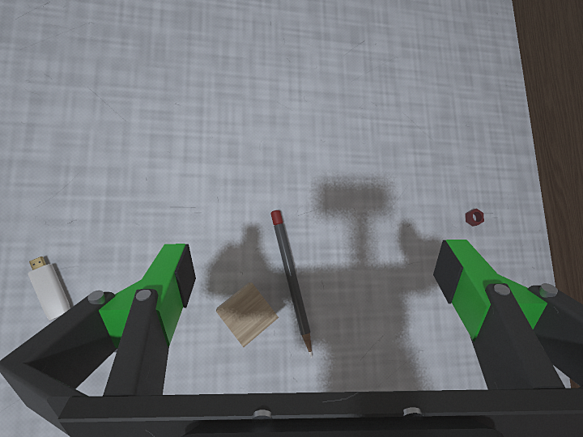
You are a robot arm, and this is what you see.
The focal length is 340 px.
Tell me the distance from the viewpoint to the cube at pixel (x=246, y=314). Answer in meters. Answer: 0.221
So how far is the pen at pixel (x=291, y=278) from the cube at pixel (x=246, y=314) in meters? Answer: 0.046
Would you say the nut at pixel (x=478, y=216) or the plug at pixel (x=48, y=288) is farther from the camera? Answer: nut
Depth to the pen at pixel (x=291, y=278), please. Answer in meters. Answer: 0.252
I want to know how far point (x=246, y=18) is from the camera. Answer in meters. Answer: 0.291
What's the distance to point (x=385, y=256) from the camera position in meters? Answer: 0.277
